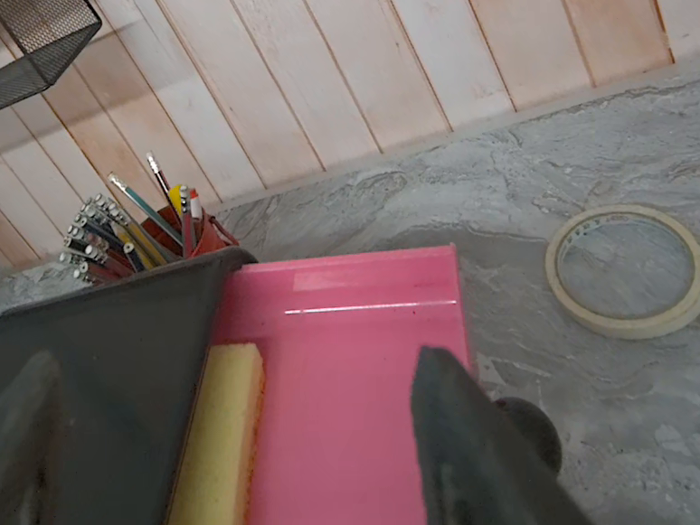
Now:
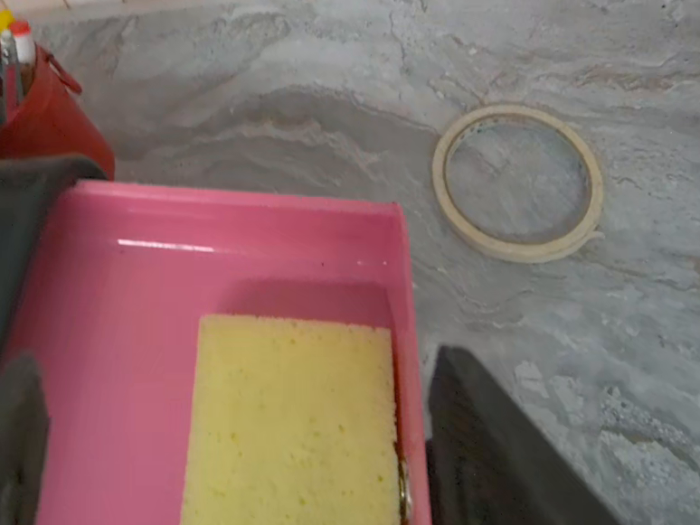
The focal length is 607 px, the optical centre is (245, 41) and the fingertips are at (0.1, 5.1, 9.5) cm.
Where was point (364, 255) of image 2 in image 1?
[434, 297]
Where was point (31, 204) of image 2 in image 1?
[212, 276]
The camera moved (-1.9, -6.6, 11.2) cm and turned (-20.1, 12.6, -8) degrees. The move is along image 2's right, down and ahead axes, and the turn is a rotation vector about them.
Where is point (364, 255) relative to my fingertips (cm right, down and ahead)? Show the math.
Match in image 1: (434, 297)
Lens distortion: small
With the camera's turn undone = (434, 297) rotated by (20.1, -12.6, 8) degrees = (266, 77)
Parallax in y = 77 − 255 = -178 px
Pixels from centre = 77 − 41 = 36 px
Depth = (focal length × move down − pixels from centre × move ahead) ÷ parallax = (607 × (-6.6) − 36 × 11.2) ÷ (-178) = (-4006.2 − 403.2) ÷ (-178) = -4409.4 ÷ (-178) = 24.8 cm
Right of the camera ≈ 4.8 cm
Down from the camera ≈ 8.2 cm
From the fingertips = (right, down, depth) − fingertips = (4.8, 8.2, 24.8) − (0.1, 5.1, 9.5) = (4.7, 3.1, 15.3) cm
Between the fingers? no
